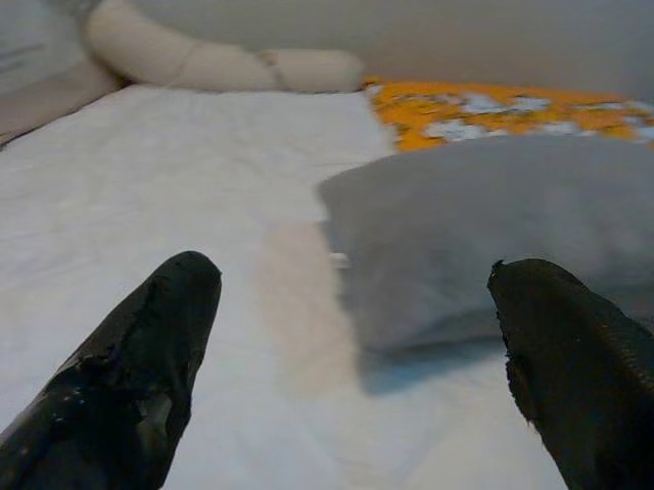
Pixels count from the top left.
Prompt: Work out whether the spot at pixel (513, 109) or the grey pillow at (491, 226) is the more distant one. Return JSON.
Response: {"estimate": "spot at pixel (513, 109)"}

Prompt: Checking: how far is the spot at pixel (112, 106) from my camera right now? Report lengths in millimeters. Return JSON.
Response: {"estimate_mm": 924}

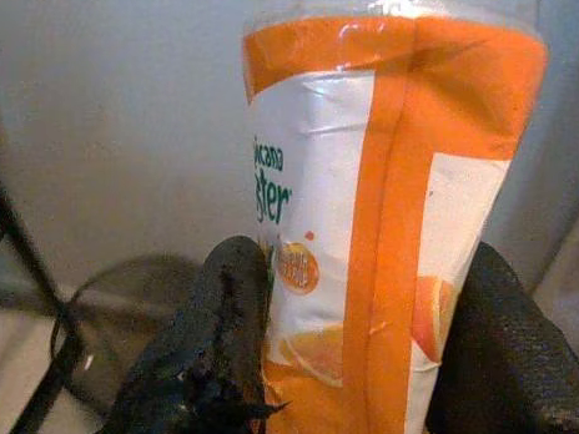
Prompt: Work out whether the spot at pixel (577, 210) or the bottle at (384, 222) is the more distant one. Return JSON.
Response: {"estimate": "spot at pixel (577, 210)"}

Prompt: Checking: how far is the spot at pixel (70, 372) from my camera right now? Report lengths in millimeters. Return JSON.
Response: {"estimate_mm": 861}

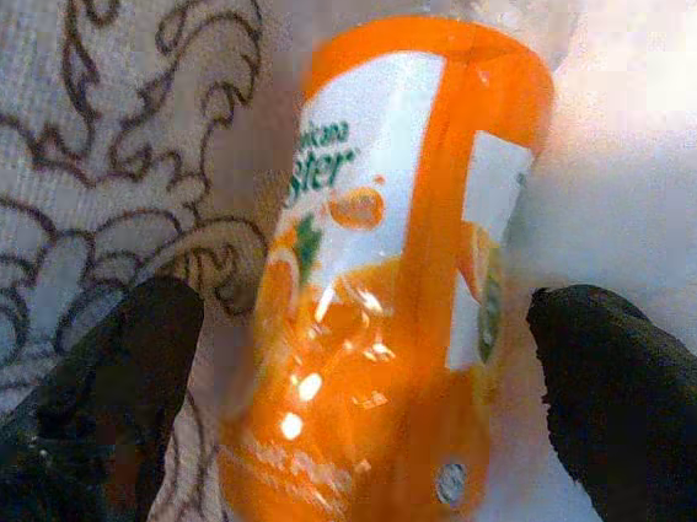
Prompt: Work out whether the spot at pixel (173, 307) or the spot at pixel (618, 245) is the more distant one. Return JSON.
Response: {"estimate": "spot at pixel (618, 245)"}

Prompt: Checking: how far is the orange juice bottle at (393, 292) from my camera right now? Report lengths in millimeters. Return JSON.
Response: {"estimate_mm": 83}

